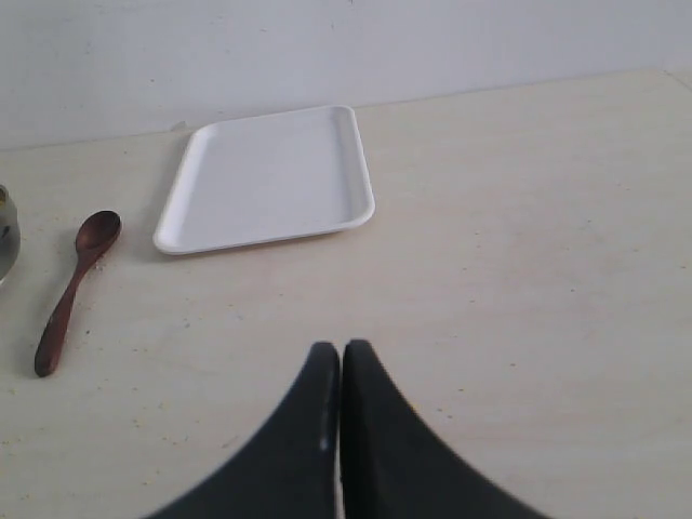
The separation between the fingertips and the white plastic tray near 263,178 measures 441mm.
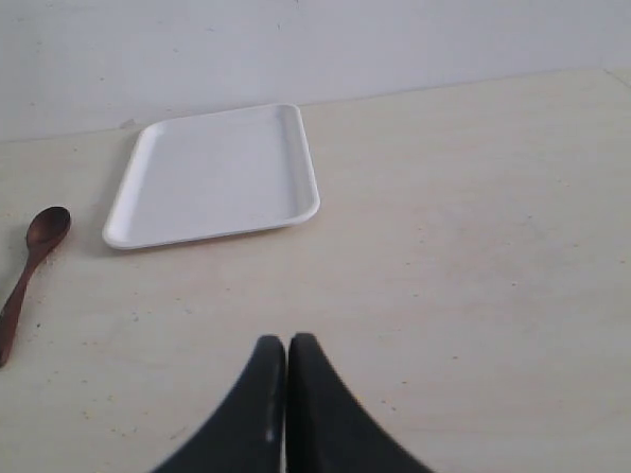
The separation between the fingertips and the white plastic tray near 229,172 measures 437mm.
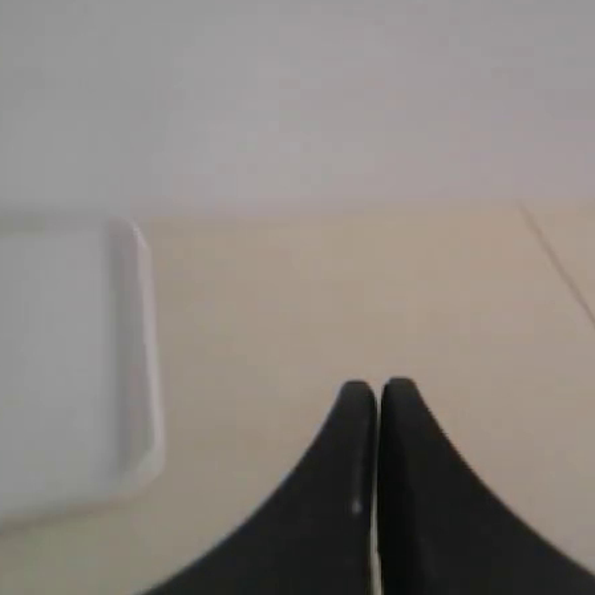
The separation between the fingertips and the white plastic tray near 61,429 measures 366mm.
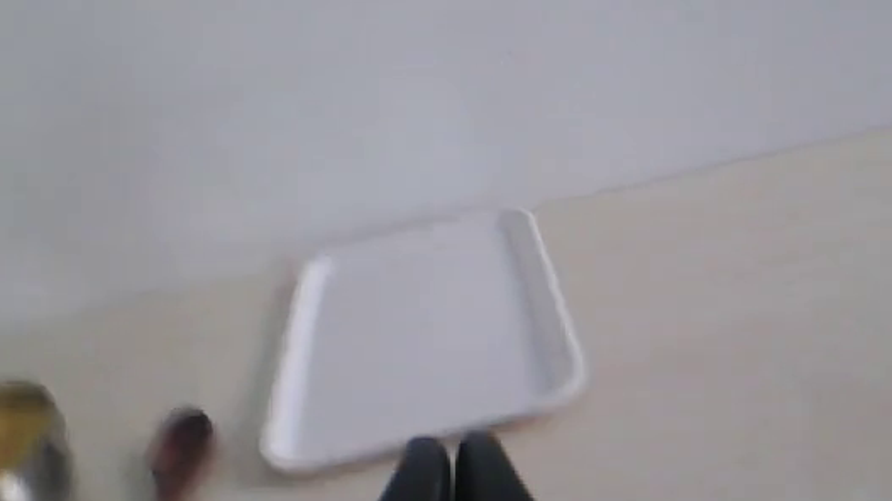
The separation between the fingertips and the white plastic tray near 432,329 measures 448mm.
